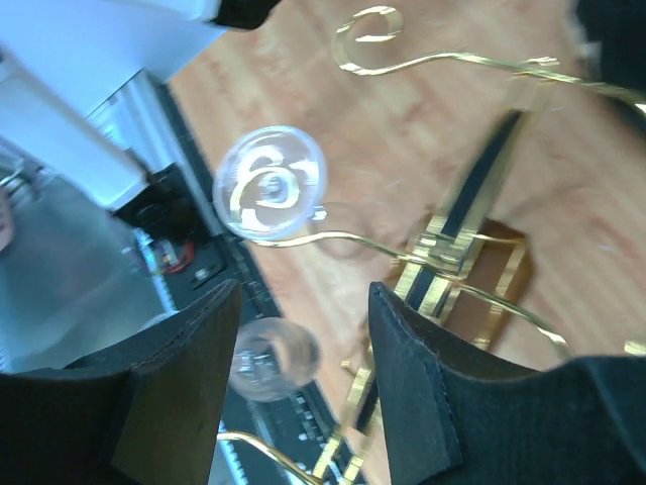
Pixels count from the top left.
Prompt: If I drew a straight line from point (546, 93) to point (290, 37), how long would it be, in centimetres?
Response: Approximately 36.5 cm.

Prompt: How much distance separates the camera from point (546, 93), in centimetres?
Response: Approximately 45.1 cm.

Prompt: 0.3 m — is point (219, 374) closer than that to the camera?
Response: Yes.

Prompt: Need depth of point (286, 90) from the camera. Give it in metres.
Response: Approximately 0.577 m.

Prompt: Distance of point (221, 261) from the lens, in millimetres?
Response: Approximately 556 mm.

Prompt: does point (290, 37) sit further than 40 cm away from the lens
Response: Yes.

